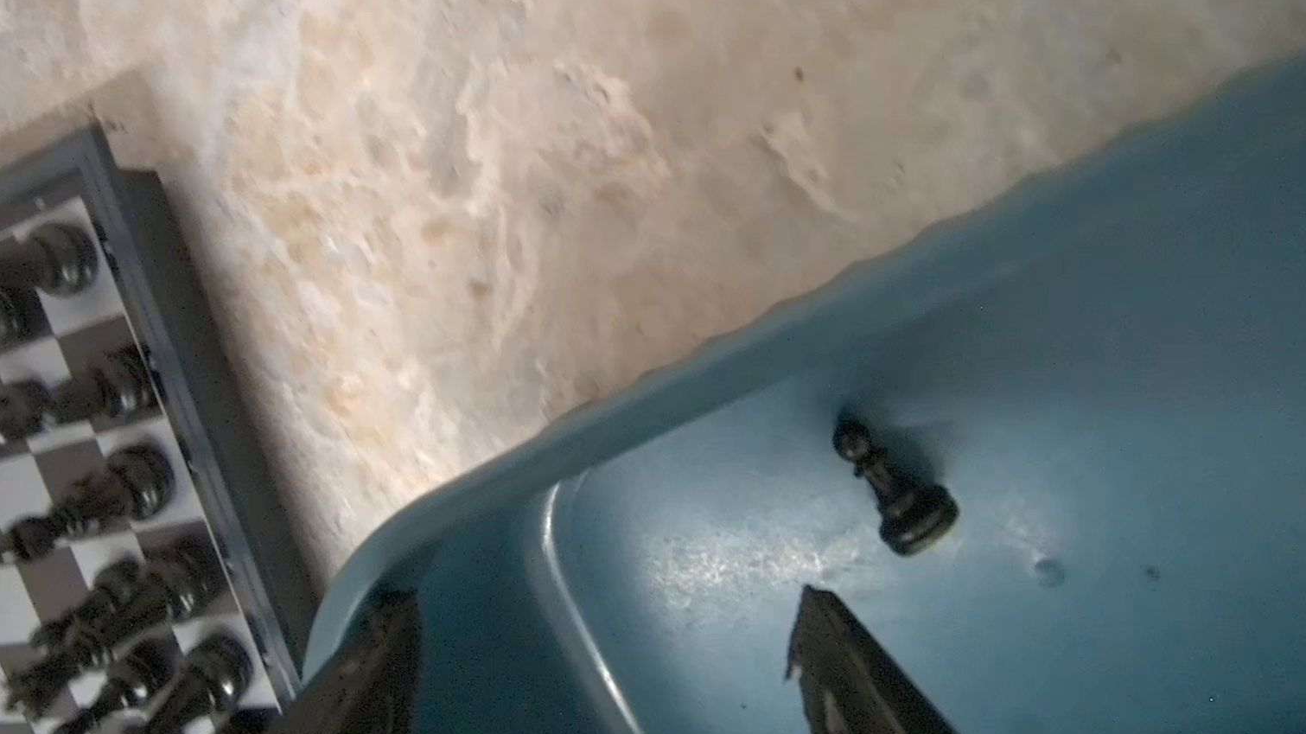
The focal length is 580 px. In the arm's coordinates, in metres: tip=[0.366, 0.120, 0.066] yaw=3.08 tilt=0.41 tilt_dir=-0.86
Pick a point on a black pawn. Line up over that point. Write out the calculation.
Black pawn: at (897, 493)
Going straight down, the gripper lands at: (651, 498)
Offset right in the image ≈ 0.051 m
Offset up in the image ≈ 0.008 m
Image right, in the arm's axes = (cos(yaw), sin(yaw)) = (cos(3.08), sin(3.08)) = (-0.998, 0.062)
Image up, in the arm's axes = (-sin(yaw), cos(yaw)) = (-0.062, -0.998)
Move = offset right × image right + offset up × image up = 0.051 × (-0.998, 0.062) + 0.008 × (-0.062, -0.998) = (-0.051, -0.005) m
Target = tip + move = (0.366, 0.120) + (-0.051, -0.005) = (0.315, 0.115) m
Length of the move = √((-0.051)² + (-0.005)²) = 0.051 m
Lined up already (within 0.02 m)? 0.051 ≥ 0.02, so no
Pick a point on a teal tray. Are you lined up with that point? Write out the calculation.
Teal tray: at (1152, 272)
Going straight down, the gripper lands at: (651, 498)
Offset right in the image ≈ 0.089 m
Offset up in the image ≈ 0.052 m
Image right, in the arm's axes = (cos(yaw), sin(yaw)) = (cos(3.08), sin(3.08)) = (-0.998, 0.062)
Image up, in the arm's axes = (-sin(yaw), cos(yaw)) = (-0.062, -0.998)
Move = offset right × image right + offset up × image up = 0.089 × (-0.998, 0.062) + 0.052 × (-0.062, -0.998) = (-0.092, -0.046) m
Target = tip + move = (0.366, 0.120) + (-0.092, -0.046) = (0.274, 0.074) m
Length of the move = √((-0.092)² + (-0.046)²) = 0.103 m
Lined up (within 0.02 m)? 0.103 ≥ 0.02, so no
